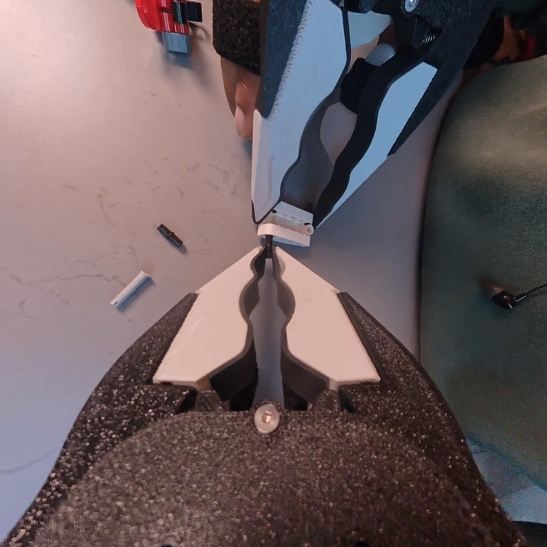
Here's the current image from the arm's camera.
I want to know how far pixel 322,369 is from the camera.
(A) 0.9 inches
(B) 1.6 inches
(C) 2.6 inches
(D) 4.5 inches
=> (C) 2.6 inches
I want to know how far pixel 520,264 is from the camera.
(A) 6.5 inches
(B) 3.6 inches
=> (A) 6.5 inches
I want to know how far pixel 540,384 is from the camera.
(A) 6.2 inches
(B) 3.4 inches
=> (A) 6.2 inches
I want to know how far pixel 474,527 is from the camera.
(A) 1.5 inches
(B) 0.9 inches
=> (A) 1.5 inches
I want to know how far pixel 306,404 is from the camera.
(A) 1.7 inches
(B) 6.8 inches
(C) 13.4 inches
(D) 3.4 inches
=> (B) 6.8 inches
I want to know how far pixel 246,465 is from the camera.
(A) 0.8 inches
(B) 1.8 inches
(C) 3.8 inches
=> (B) 1.8 inches
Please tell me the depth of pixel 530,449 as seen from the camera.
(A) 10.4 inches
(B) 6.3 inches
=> (B) 6.3 inches
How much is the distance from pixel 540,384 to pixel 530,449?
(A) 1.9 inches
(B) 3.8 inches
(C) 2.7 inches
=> (A) 1.9 inches
